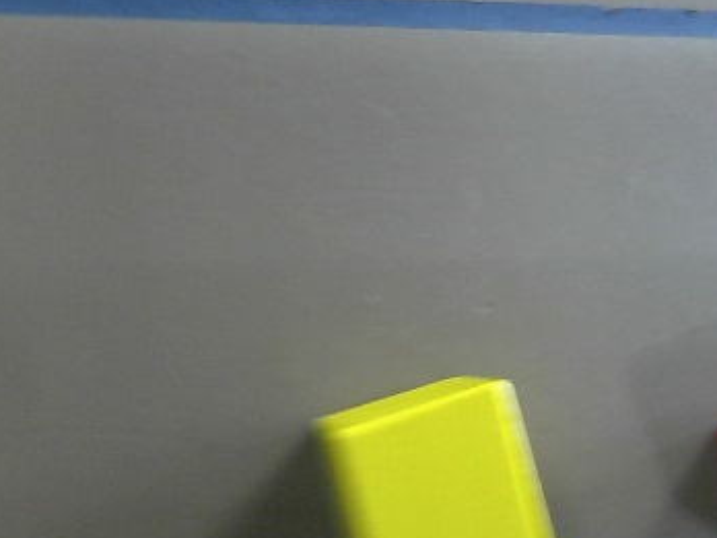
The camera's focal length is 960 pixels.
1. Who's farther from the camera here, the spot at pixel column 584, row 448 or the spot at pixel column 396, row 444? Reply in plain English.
The farther one is the spot at pixel column 584, row 448.
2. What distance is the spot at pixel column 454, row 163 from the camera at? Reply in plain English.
Estimated at 315 millimeters.
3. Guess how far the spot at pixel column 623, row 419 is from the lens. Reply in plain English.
It's about 315 millimeters away.
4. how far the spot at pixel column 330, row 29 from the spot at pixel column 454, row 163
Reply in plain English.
Best guess: 59 millimeters.
